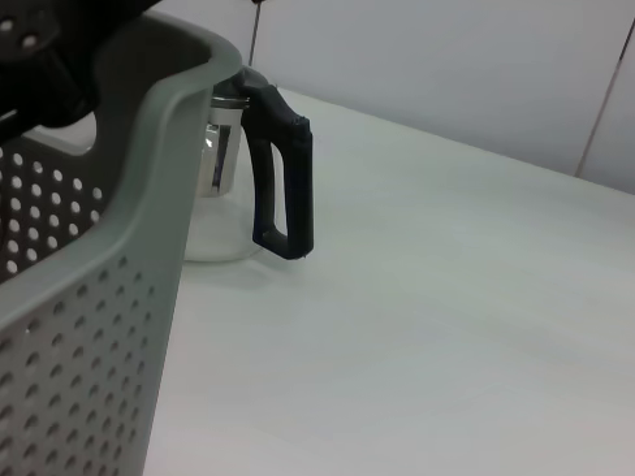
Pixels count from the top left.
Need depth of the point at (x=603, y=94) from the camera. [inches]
From the lens, the point at (x=603, y=94) is about 31.6in away.

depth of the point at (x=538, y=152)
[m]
The camera is separated from the point at (x=538, y=152) by 0.846m.

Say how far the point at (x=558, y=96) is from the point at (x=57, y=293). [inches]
A string stretched from the point at (x=558, y=96) to the point at (x=57, y=293) would measure 28.3in.

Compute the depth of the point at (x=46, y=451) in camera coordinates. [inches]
The range from the camera to the point at (x=46, y=451) is 8.9in.

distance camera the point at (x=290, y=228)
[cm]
The distance between the lens and the point at (x=290, y=228) is 49.5cm.

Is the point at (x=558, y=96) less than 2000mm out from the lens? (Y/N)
Y

